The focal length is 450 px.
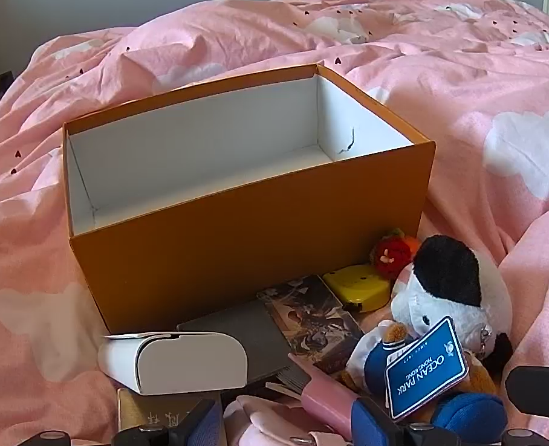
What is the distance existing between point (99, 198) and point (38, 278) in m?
0.14

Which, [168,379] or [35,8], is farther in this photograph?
[35,8]

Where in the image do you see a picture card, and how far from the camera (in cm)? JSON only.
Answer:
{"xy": [314, 321], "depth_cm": 34.7}

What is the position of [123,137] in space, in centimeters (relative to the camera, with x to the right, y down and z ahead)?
(-16.3, -9.7, 46.6)

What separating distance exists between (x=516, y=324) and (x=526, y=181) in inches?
6.14

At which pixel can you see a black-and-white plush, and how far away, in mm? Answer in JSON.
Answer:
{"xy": [450, 284], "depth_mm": 252}

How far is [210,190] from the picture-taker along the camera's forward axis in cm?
51.7

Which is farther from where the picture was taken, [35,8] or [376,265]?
[35,8]

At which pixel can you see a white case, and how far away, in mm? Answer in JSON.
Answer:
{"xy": [178, 363], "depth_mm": 202}

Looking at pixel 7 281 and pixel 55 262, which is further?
pixel 55 262

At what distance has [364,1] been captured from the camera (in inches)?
48.77

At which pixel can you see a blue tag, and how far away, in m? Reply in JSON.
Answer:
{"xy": [425, 369], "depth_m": 0.232}

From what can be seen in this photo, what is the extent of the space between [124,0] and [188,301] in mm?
2015

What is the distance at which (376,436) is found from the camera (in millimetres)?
106

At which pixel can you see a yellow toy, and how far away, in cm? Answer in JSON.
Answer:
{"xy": [356, 287], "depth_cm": 37.3}

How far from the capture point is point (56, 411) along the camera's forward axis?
259mm

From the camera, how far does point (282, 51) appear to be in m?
0.79

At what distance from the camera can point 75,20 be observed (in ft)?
6.14

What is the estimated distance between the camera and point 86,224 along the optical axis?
17.34 inches

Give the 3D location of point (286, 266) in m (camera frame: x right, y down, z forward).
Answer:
(0.010, 0.036, 0.373)

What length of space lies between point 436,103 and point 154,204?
0.35 m

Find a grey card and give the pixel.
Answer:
(247, 342)

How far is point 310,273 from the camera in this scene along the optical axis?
391mm
